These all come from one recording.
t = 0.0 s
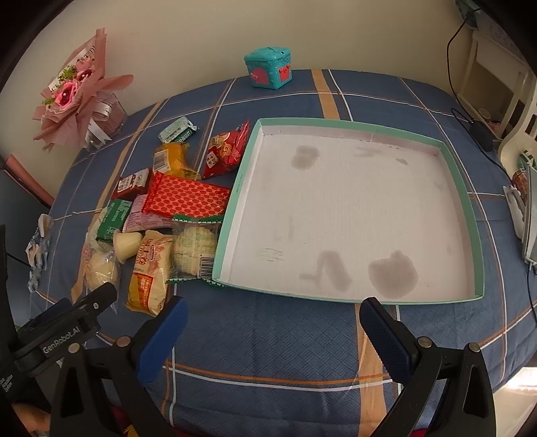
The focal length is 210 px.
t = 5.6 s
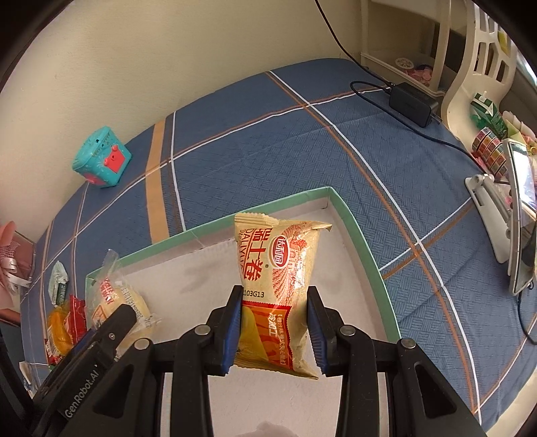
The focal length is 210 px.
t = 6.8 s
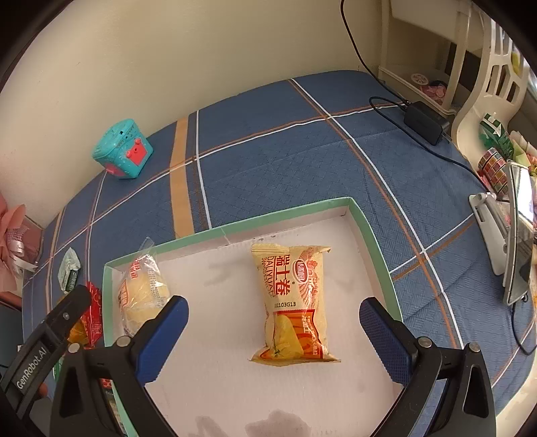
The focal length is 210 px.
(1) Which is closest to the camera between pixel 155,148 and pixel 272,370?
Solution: Pixel 272,370.
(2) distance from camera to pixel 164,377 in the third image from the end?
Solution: 168 millimeters.
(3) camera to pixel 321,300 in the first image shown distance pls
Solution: 168 millimeters.
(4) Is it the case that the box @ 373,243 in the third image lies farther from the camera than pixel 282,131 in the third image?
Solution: No.
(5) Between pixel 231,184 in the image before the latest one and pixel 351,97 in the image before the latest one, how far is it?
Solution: 223 millimeters.
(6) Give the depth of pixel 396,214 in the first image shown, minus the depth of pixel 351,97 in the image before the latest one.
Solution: -34 millimeters.
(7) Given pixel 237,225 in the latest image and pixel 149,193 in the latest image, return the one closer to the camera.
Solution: Pixel 237,225 in the latest image.
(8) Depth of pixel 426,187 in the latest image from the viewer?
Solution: 194 millimeters.
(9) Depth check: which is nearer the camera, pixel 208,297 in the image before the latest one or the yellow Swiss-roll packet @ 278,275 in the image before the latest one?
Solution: The yellow Swiss-roll packet @ 278,275 in the image before the latest one.
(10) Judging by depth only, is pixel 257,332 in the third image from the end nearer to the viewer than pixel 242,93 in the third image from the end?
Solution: Yes.
